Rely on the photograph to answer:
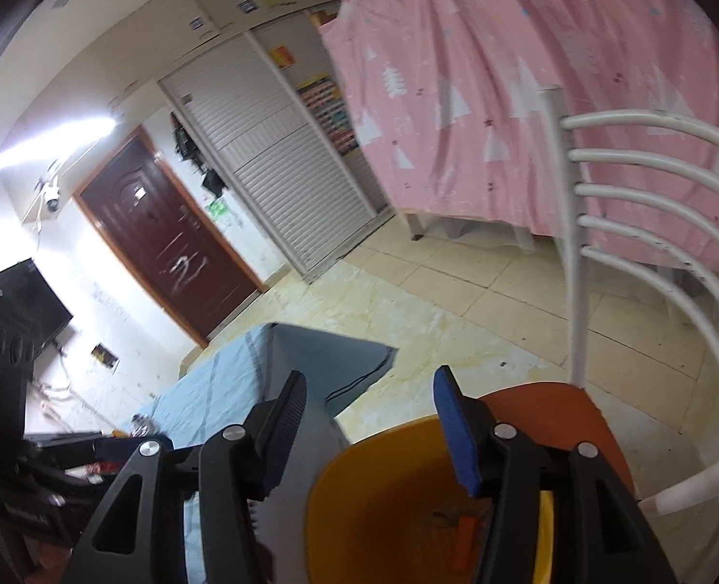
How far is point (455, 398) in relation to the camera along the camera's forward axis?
0.096 meters

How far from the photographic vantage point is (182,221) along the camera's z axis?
7.395 ft

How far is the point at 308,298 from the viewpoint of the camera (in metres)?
2.139

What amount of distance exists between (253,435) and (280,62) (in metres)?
2.497

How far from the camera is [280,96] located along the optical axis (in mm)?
1763

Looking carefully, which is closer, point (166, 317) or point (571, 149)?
point (571, 149)

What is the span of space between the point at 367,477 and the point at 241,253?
2.607 meters

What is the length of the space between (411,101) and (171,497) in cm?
146.2

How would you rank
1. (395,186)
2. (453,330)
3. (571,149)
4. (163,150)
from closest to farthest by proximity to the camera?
(571,149) → (453,330) → (395,186) → (163,150)

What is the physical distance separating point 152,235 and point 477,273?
2598 mm

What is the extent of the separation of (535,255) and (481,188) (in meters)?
0.425

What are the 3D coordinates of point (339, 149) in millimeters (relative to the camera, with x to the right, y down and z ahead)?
(-161, -1125, 2130)

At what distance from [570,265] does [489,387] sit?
0.753 m

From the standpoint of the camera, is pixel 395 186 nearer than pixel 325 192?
Yes

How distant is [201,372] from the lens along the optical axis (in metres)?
0.342

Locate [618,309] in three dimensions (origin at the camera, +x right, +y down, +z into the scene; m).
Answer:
(0.938, 0.056, 0.763)

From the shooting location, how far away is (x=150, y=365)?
77.51 inches

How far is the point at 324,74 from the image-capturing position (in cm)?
188.5

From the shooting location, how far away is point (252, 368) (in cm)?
27.9

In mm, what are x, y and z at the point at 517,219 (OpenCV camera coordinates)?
(626, -294, 1029)

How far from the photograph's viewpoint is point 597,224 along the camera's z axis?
0.702 feet

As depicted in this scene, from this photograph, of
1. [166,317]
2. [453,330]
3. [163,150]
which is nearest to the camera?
[453,330]

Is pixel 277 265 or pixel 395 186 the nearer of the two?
pixel 395 186
